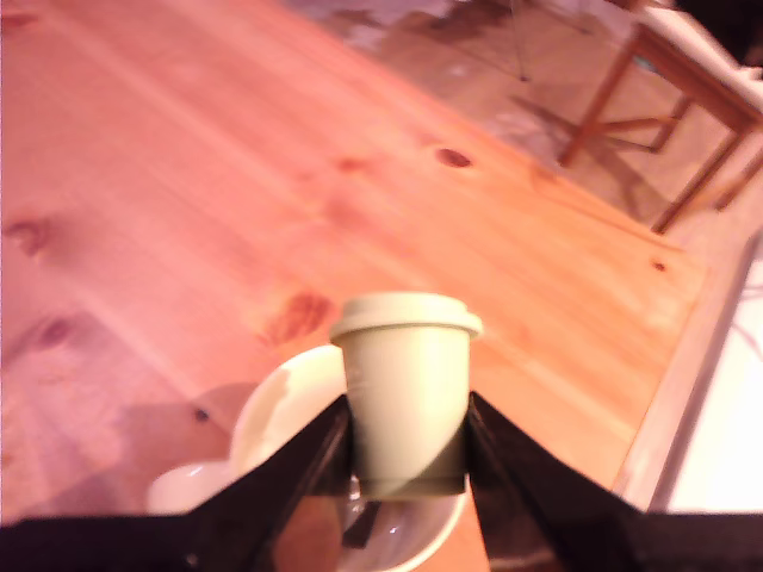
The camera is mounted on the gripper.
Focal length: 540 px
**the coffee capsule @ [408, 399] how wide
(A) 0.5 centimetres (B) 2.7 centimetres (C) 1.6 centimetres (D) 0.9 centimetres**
B

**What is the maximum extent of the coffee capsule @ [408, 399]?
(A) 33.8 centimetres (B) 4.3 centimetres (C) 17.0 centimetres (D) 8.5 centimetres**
B

